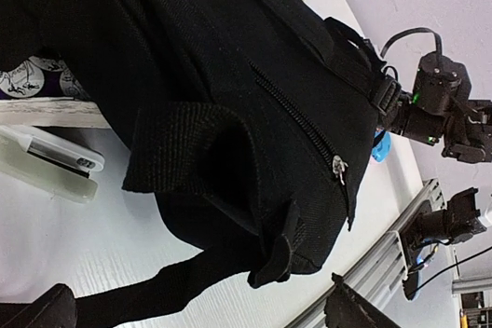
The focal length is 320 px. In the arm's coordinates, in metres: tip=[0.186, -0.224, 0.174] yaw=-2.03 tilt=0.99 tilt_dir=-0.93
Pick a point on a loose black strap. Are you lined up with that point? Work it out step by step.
Loose black strap: at (148, 296)
Spot straight below the gripper: (83, 275)
Error right in the image ≈ 0.011 m
Error up in the image ≈ -0.005 m
Image right, in the arm's axes = (cos(yaw), sin(yaw)) = (cos(-2.03), sin(-2.03)) = (-0.443, -0.896)
Image up, in the arm's axes = (-sin(yaw), cos(yaw)) = (0.896, -0.443)
Move = error right * image right + error up * image up = 0.011 * (-0.443, -0.896) + (-0.005) * (0.896, -0.443) = (-0.009, -0.008) m
Goal = tip + move = (0.186, -0.224) + (-0.009, -0.008) = (0.177, -0.232) m
Distance to move = sqrt((-0.009)^2 + (-0.008)^2) = 0.012 m
Lined up (within 0.02 m)? 0.012 < 0.02, so yes
